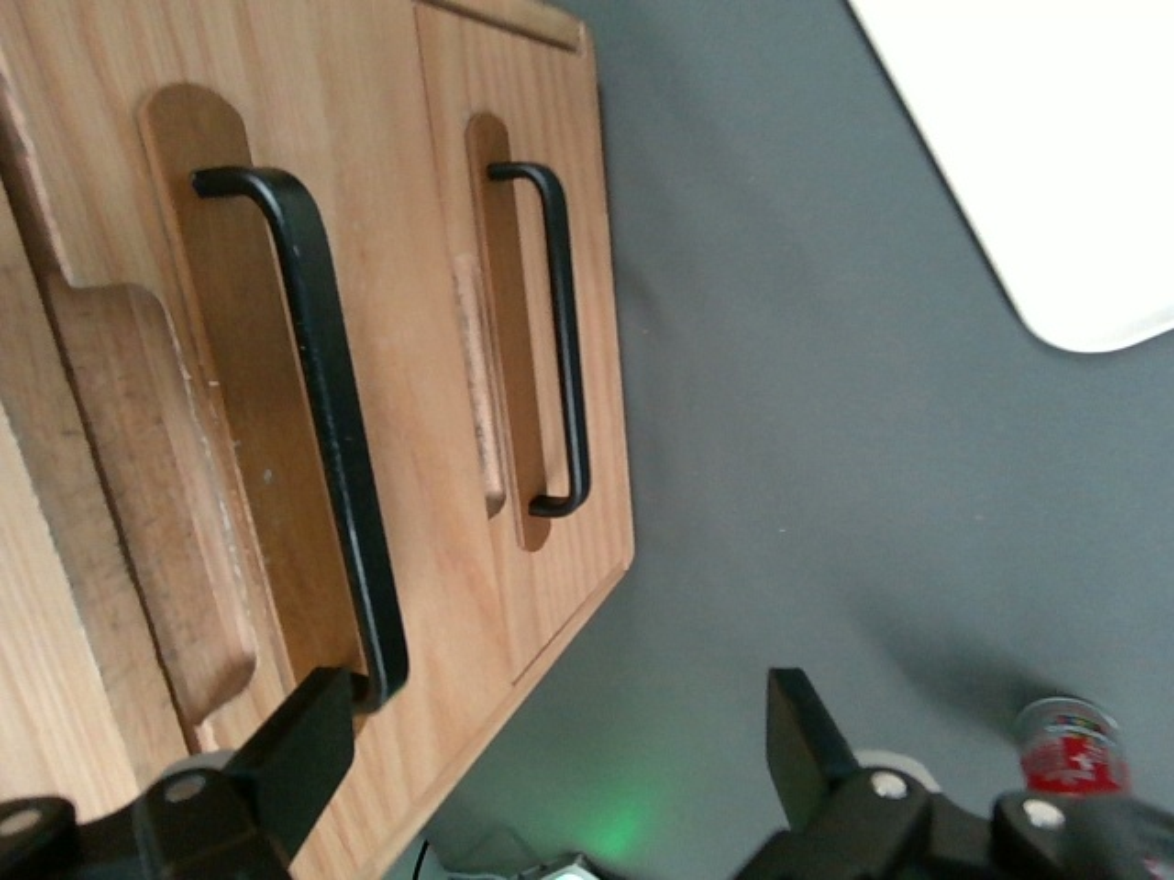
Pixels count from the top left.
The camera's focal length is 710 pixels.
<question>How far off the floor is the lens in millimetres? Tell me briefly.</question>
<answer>The camera is 419 millimeters above the floor.</answer>
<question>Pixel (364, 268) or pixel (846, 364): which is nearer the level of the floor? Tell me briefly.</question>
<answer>Of pixel (364, 268) and pixel (846, 364), pixel (846, 364) is lower.</answer>
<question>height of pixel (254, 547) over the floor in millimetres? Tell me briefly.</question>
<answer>Measured up from the floor, pixel (254, 547) is at 296 millimeters.</answer>
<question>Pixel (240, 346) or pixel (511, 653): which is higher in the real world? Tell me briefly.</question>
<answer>Of pixel (240, 346) and pixel (511, 653), pixel (240, 346) is higher.</answer>
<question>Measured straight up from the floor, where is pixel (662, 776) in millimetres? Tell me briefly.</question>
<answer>Relative to the floor, the height of pixel (662, 776) is 0 millimeters.</answer>
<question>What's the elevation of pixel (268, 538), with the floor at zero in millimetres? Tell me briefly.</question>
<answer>Pixel (268, 538) is 293 millimeters above the floor.</answer>
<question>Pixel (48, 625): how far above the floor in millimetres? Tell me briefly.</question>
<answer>Pixel (48, 625) is 350 millimeters above the floor.</answer>
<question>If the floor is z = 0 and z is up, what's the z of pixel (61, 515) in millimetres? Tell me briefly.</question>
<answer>Pixel (61, 515) is 340 millimeters above the floor.</answer>
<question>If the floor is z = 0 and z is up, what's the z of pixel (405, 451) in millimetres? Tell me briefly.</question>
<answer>Relative to the floor, the height of pixel (405, 451) is 222 millimeters.</answer>
